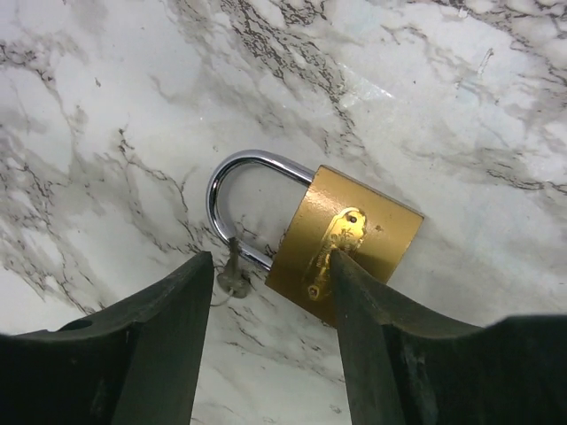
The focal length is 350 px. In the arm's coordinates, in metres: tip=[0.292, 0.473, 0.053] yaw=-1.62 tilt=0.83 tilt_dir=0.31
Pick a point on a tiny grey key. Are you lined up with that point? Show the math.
Tiny grey key: at (233, 276)
Going straight down, the gripper lands at: (284, 252)
Gap right in the picture ≈ -0.036 m
Gap up in the picture ≈ -0.019 m
Picture right, in the arm's axes = (cos(yaw), sin(yaw)) = (cos(-1.62), sin(-1.62)) = (-0.049, -0.999)
Picture up, in the arm's axes = (-sin(yaw), cos(yaw)) = (0.999, -0.049)
Move = gap right * picture right + gap up * picture up = -0.036 * (-0.049, -0.999) + (-0.019) * (0.999, -0.049) = (-0.017, 0.037) m
Target = tip + move = (0.292, 0.473) + (-0.017, 0.037) = (0.275, 0.510) m
Distance to move = sqrt((-0.017)^2 + 0.037^2) = 0.041 m
Lined up (within 0.02 m)? 0.041 >= 0.02, so no
